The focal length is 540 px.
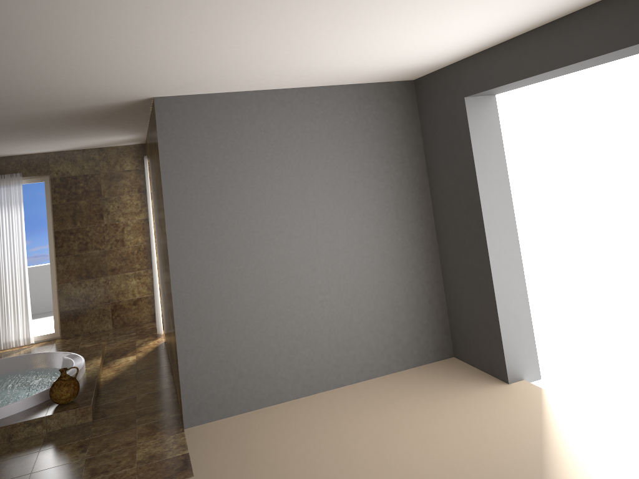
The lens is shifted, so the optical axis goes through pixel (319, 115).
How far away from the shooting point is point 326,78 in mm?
4380

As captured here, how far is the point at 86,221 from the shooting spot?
744 centimetres

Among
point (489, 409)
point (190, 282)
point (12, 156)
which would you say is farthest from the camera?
point (12, 156)

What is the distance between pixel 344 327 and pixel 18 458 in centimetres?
253

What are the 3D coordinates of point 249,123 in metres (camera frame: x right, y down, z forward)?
(-0.58, 0.07, 4.47)

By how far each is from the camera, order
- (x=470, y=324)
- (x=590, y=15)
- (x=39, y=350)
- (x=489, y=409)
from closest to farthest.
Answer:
1. (x=590, y=15)
2. (x=489, y=409)
3. (x=470, y=324)
4. (x=39, y=350)

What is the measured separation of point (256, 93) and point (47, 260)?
67.2 ft

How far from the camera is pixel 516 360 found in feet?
13.5

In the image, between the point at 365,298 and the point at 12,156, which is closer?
the point at 365,298

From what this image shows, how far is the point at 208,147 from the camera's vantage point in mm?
4339

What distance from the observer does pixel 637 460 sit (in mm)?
2909

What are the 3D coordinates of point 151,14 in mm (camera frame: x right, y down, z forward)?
(-719, -436, 2313)

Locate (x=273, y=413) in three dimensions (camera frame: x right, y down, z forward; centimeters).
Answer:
(-35, 225, 406)

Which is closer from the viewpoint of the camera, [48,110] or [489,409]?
[489,409]

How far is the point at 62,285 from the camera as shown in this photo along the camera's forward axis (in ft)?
23.7

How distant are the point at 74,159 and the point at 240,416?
4.74 metres

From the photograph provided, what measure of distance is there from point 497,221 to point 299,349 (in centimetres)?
188

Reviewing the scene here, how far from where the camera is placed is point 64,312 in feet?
23.6

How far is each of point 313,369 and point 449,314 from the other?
4.28 feet

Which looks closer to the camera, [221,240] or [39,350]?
[221,240]

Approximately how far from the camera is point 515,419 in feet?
11.5

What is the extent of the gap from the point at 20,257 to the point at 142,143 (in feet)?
7.01

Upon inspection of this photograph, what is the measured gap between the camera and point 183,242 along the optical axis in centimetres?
417
